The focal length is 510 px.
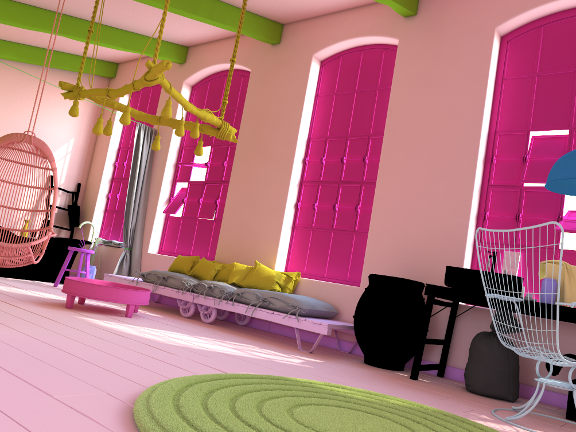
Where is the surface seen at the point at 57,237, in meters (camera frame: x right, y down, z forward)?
(-4.12, 0.38, 9.10)

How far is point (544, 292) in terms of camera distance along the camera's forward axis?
3920 mm

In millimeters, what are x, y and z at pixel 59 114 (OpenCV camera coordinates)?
(-4038, -1792, 9015)

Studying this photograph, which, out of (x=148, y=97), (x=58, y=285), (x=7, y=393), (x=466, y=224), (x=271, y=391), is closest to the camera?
(x=7, y=393)

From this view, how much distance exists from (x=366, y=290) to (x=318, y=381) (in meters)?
1.83

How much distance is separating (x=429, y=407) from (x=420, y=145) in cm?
319

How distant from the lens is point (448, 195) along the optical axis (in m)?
5.13

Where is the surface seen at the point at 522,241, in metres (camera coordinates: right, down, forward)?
(2.22, 0.24, 4.81)

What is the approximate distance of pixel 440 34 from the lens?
5.57 meters

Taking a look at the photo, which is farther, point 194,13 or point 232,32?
point 232,32

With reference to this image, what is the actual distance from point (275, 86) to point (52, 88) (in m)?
4.40

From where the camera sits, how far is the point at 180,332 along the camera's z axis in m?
4.68

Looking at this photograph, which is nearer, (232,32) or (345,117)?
(345,117)

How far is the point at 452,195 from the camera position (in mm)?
5102

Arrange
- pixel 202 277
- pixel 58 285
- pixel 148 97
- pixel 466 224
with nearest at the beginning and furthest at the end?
pixel 466 224
pixel 202 277
pixel 58 285
pixel 148 97

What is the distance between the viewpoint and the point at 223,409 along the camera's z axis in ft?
6.89

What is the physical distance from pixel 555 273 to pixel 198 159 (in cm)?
1144

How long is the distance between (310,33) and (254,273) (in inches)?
129

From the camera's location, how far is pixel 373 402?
9.20 ft

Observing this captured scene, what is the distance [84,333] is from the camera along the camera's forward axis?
370cm

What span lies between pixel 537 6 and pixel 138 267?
6.28m

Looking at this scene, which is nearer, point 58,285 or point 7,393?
point 7,393

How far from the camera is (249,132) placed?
23.3 feet
